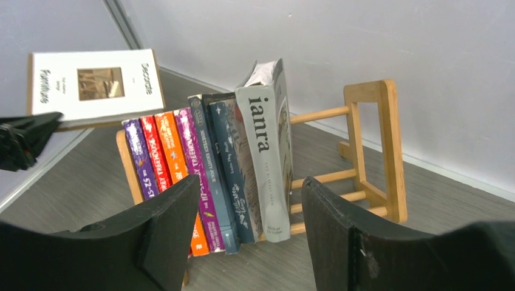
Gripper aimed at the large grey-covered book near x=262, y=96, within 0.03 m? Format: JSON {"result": false}
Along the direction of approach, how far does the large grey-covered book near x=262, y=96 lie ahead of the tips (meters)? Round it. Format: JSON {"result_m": 0.14}
